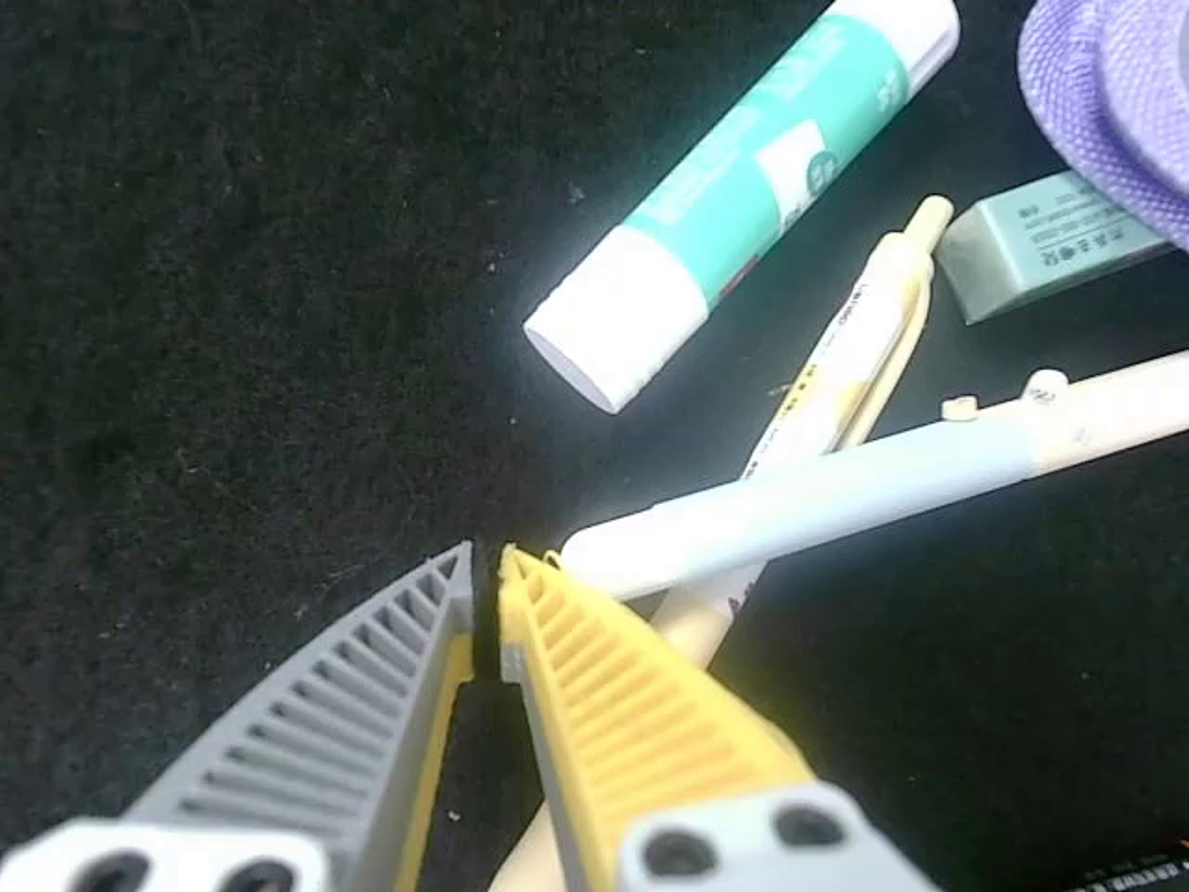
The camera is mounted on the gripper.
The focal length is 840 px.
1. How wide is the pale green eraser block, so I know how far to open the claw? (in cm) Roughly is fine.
2
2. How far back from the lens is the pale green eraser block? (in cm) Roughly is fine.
13
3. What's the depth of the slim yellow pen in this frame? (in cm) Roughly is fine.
13
